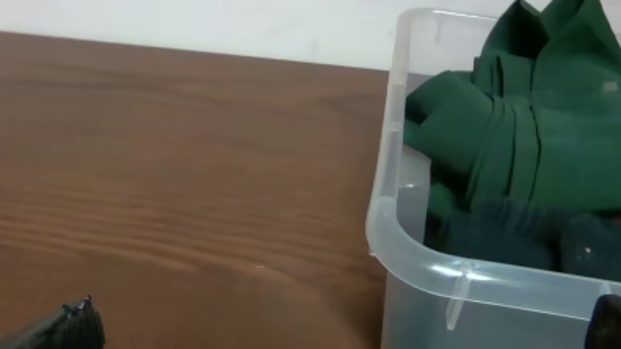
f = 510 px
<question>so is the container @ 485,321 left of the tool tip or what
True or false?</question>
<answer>false</answer>
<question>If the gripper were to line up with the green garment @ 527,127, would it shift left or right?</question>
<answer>right</answer>
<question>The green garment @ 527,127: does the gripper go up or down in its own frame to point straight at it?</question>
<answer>down</answer>
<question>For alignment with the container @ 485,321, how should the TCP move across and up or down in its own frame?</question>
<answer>right 5.3 cm / down 6.0 cm</answer>
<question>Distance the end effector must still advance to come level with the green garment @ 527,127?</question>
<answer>16.5 cm</answer>
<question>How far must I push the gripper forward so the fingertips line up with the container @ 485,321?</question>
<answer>6.1 cm</answer>
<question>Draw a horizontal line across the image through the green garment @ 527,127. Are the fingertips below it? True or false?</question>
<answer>true</answer>
